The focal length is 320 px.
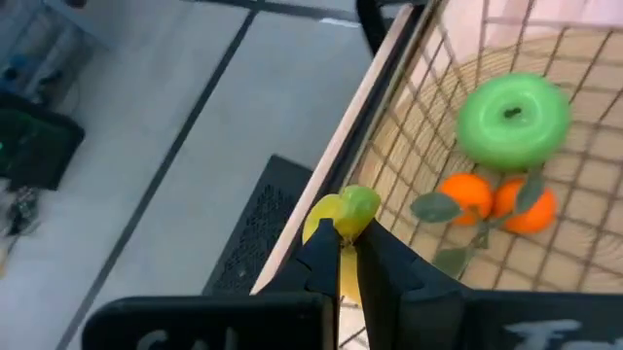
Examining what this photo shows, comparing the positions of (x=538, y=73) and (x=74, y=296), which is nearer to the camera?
(x=538, y=73)

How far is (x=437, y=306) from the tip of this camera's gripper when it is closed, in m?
0.07

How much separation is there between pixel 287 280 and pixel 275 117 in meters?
1.54

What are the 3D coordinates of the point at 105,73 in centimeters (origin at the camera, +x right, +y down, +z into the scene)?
(-159.3, -79.9, 237.9)

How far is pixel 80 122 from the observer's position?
7.637 feet

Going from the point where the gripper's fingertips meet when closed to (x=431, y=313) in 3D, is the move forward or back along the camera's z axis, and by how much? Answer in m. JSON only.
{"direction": "back", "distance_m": 0.064}

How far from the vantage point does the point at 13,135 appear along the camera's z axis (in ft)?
6.50

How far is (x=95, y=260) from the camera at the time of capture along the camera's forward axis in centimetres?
181.7

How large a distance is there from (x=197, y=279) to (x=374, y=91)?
1399 mm

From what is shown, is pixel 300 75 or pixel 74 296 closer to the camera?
pixel 300 75

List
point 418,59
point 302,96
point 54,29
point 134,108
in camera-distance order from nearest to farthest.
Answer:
1. point 418,59
2. point 302,96
3. point 134,108
4. point 54,29

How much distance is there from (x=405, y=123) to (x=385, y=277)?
29.6cm

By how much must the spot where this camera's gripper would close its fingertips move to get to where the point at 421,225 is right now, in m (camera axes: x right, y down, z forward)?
(0.091, 0.026, 0.190)

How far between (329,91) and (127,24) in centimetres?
204.5

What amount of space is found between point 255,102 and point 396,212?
1456mm

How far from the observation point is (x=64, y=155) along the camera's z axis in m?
2.23

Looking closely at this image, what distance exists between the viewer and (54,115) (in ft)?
7.19

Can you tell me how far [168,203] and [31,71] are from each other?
170.2 cm

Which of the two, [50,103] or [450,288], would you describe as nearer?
[450,288]

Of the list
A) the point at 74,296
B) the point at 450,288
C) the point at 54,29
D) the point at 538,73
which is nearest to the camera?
the point at 450,288

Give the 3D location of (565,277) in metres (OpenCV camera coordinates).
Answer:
(0.195, 0.078, 0.242)

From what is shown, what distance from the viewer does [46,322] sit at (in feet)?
6.00

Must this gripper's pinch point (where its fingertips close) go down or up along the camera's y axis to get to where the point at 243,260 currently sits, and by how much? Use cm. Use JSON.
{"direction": "down", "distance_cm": 16.3}

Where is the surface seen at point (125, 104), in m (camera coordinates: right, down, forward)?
(-1.305, -0.507, 2.154)

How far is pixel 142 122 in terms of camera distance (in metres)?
2.01

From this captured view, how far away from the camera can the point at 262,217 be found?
707mm

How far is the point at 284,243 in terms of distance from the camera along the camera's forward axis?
13.68 inches
